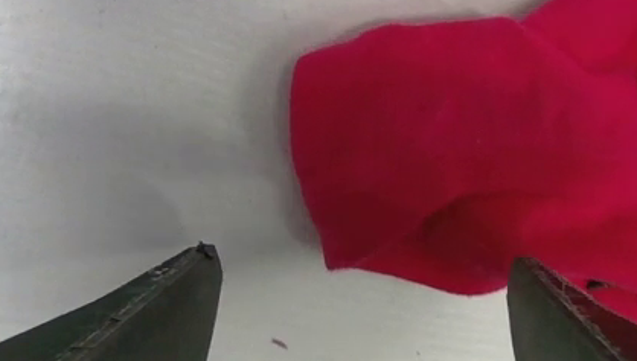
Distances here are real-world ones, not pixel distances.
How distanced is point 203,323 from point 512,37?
92 mm

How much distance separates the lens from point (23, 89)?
0.453 feet

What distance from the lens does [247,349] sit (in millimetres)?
180

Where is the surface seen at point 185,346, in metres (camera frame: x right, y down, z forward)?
(-0.026, 0.033, 0.132)

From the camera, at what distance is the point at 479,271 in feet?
0.557

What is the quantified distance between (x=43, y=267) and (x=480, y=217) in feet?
0.339

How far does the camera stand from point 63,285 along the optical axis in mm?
159

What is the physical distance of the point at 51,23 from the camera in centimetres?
13.4

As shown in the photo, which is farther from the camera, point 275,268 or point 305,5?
point 275,268

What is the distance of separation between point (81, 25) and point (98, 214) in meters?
0.042

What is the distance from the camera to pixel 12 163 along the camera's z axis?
0.144m

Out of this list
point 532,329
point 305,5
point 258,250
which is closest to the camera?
point 532,329

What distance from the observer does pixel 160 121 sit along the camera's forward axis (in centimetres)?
14.7

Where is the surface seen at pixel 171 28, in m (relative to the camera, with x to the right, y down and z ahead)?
(-0.030, -0.031, 0.139)

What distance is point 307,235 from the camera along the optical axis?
0.555 feet

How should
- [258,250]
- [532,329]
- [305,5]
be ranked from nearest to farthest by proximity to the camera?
1. [532,329]
2. [305,5]
3. [258,250]

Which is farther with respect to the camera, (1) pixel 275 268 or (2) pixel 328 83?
(1) pixel 275 268

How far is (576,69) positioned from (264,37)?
0.072 metres

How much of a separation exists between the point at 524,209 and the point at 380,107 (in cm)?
4.7

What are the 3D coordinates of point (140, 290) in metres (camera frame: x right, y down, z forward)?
(-0.031, 0.019, 0.119)

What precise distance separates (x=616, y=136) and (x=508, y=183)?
0.029 metres

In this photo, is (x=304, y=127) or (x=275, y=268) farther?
(x=275, y=268)

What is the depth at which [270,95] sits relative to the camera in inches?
5.93
